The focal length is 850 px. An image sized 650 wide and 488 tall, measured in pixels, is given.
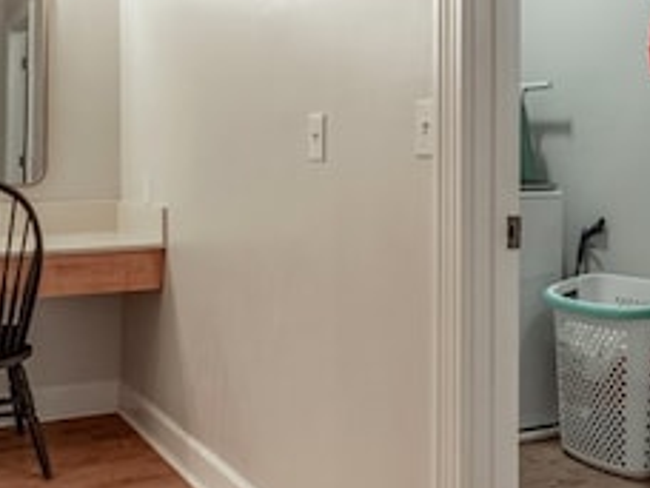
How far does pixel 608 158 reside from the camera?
3.33 meters

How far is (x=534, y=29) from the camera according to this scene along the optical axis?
3599 mm

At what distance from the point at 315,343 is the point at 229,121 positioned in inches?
30.4

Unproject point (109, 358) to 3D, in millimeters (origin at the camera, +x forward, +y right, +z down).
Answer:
(3438, -889, 462)

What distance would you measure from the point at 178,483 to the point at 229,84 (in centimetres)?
126

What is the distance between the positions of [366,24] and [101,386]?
86.1 inches

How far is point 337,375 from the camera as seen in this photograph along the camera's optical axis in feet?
6.38

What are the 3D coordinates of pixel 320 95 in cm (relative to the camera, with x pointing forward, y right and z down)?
(196, -2, -35)

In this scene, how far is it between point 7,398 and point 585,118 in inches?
97.6

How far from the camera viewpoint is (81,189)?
3387mm

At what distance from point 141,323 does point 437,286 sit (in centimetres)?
194

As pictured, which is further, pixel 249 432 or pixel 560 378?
pixel 560 378

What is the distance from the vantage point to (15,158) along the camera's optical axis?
3.22 meters

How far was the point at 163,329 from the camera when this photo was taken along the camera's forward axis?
301cm

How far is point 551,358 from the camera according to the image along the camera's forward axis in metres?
3.33

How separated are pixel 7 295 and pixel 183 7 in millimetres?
1128

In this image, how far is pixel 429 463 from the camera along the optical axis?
1.63 meters

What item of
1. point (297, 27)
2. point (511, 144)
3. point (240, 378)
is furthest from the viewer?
point (240, 378)

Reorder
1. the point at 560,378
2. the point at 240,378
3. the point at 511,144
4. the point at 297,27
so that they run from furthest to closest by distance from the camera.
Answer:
the point at 560,378 → the point at 240,378 → the point at 297,27 → the point at 511,144

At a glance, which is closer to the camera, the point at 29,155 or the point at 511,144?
the point at 511,144

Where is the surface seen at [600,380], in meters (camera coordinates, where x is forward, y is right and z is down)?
(2.90, 0.89, 0.44)

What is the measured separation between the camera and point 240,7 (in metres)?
2.34

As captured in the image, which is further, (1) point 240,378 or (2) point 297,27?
(1) point 240,378
